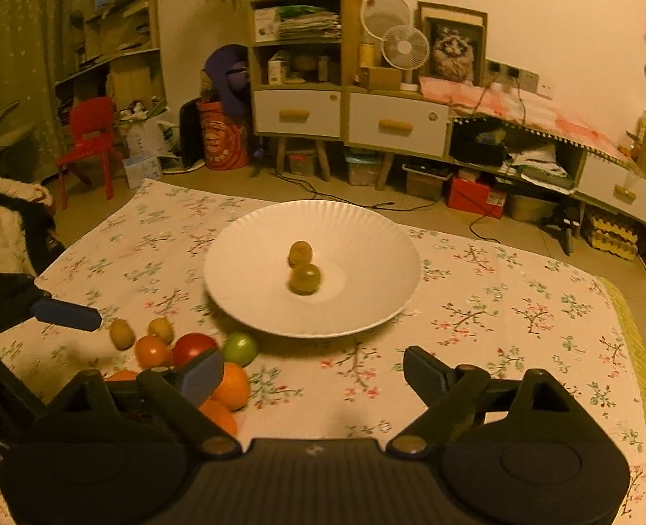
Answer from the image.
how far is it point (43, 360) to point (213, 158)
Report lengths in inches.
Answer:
53.5 inches
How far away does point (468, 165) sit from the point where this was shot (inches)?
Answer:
41.3 inches
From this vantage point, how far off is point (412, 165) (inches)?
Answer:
45.6 inches
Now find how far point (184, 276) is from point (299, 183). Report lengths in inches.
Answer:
40.5 inches
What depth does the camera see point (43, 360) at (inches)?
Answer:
9.3 inches
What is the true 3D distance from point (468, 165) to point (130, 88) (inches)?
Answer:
70.1 inches
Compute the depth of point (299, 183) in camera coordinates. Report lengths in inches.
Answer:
51.7 inches
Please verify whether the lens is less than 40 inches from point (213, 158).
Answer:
nope
